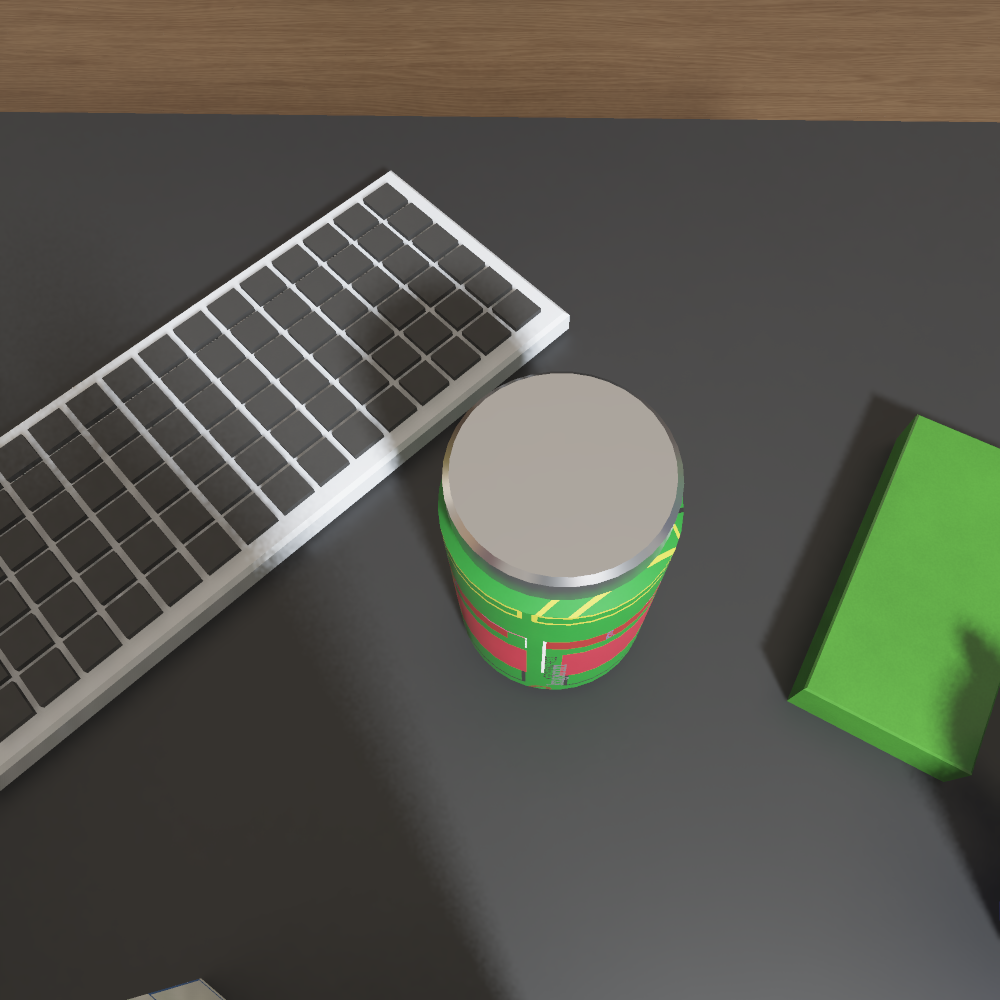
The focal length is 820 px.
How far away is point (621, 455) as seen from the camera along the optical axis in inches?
9.01

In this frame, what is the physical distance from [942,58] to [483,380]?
1846 millimetres

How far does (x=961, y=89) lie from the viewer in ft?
5.472

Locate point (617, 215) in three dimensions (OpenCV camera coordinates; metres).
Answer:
(0.061, -0.147, 0.423)

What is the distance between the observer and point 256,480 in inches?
13.59

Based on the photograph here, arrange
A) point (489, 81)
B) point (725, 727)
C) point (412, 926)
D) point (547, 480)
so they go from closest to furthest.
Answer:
point (547, 480) < point (412, 926) < point (725, 727) < point (489, 81)

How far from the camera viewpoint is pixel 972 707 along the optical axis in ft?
0.956

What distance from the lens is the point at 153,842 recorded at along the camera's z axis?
30.2 cm

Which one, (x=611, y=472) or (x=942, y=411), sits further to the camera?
(x=942, y=411)

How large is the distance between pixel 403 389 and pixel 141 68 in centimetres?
181.2

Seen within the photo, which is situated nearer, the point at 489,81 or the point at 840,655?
the point at 840,655

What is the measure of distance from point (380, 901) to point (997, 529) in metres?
0.272

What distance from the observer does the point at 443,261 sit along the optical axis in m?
0.392

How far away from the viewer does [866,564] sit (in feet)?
1.034

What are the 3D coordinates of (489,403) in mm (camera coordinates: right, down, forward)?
(-3, -28, 237)

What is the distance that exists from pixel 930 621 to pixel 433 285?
254 mm

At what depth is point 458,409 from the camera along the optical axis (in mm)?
367

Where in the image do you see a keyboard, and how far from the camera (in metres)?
(237, 444), 0.353 metres
